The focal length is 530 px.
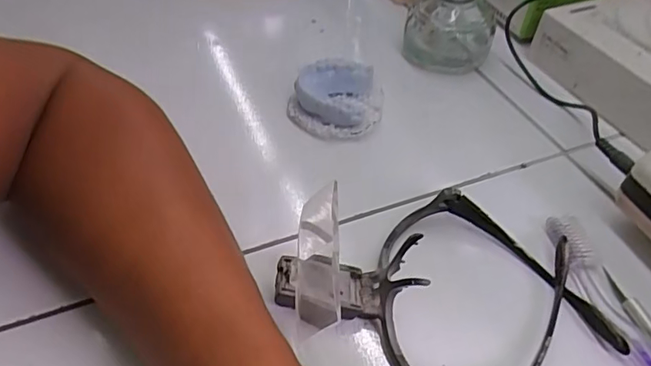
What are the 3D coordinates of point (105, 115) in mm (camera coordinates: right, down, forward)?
(-121, -37, 290)

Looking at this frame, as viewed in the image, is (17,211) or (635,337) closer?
(635,337)

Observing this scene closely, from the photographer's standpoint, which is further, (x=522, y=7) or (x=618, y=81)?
(x=522, y=7)

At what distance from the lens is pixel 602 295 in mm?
296

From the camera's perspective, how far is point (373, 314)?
279 millimetres

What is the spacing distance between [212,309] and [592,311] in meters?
0.203

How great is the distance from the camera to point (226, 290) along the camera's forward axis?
0.222 m

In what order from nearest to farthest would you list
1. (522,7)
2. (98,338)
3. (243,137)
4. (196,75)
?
1. (98,338)
2. (522,7)
3. (196,75)
4. (243,137)

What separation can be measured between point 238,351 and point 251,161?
816mm

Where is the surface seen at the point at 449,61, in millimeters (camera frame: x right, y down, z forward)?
(107, -105, 455)

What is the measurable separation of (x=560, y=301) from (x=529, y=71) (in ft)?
0.735

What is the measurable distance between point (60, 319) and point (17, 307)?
0.024m

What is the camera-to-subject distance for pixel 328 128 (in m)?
0.383

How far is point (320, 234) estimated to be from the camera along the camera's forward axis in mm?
308

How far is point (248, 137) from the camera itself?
0.949m

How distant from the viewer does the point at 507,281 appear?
0.300 metres

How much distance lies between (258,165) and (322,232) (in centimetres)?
71.6

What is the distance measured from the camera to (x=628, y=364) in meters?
0.270

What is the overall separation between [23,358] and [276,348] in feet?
0.497

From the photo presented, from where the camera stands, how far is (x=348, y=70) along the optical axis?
0.417 metres

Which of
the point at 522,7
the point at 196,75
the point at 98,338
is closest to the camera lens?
the point at 98,338

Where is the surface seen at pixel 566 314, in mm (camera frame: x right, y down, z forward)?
(130, 71, 285)

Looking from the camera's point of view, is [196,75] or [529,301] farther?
[196,75]
